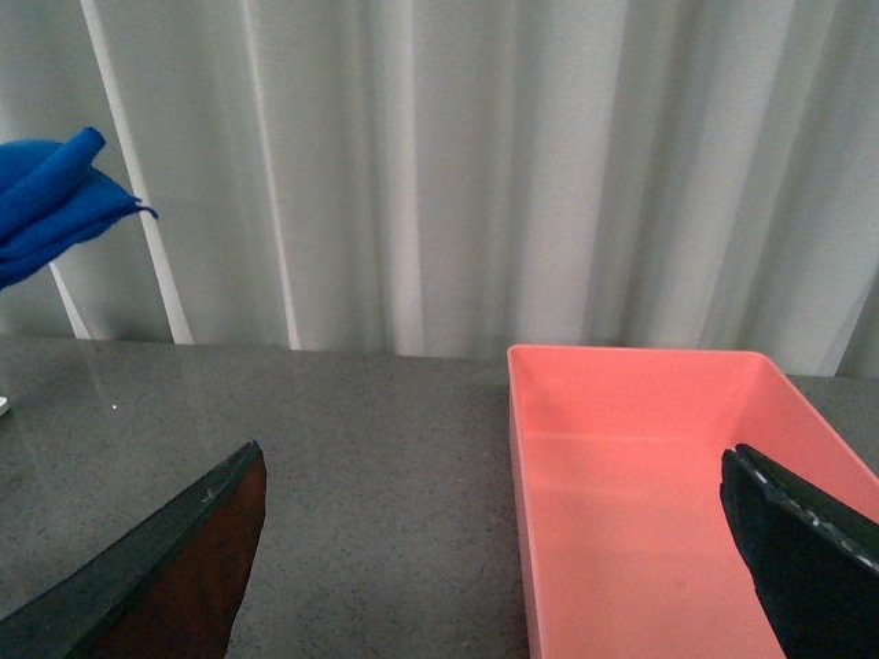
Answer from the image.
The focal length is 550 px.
Find the tray seen at (636,573) in the image. Is the blue towel seen at (59,202) to the right or left of it? Format: JSON
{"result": "left"}
Down or up in the image: which way moves the gripper away from the tray seen at (636,573)? Format: JSON
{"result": "up"}
